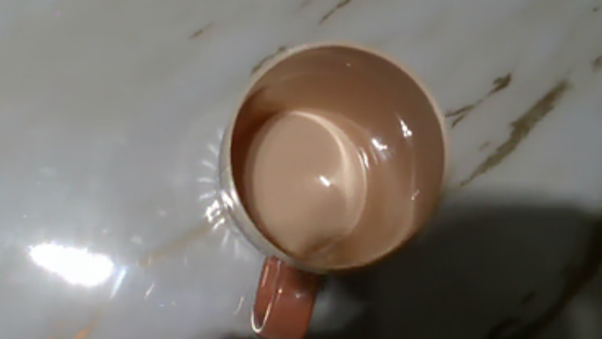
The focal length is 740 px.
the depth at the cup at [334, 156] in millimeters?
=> roughly 371mm
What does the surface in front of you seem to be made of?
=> It seems to be made of polished marble or a marble-look material.
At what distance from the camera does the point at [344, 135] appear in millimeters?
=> roughly 373mm
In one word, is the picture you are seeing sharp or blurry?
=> Blurry
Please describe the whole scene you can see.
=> A mug with a shiny brownish inside is seen from above, with its reddish-brown handle pointing toward the bottom of the view. It is on a glossy pale grey surface with brown veins. Bright light reflects off the surface at the left, and a dark shadow falls at the lower right.
